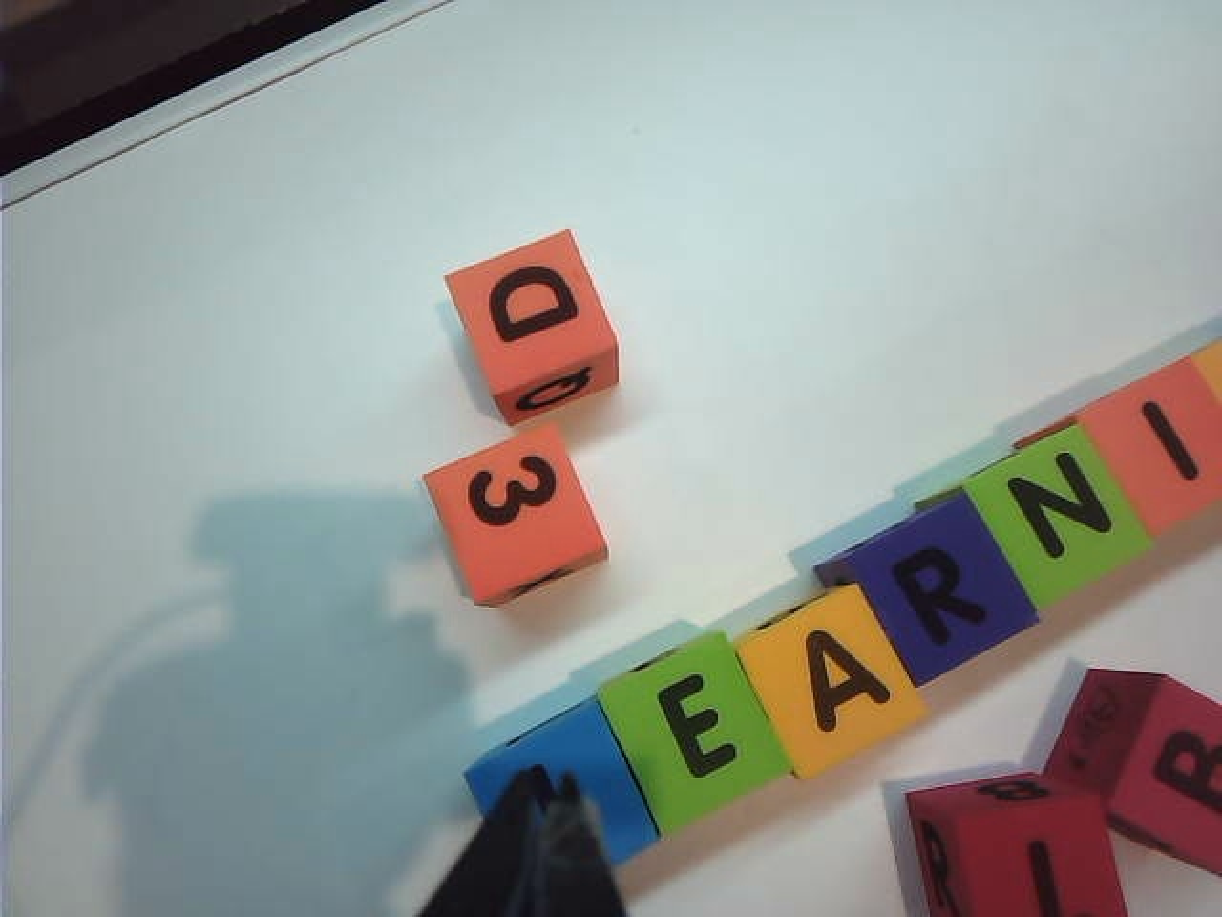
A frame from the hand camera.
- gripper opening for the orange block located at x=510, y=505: 49 millimeters
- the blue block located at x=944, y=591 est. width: 49 millimeters
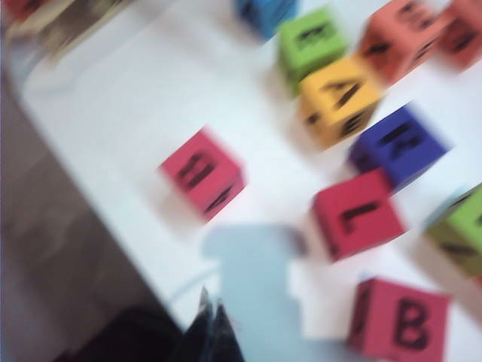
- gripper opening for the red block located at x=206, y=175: 65 millimeters
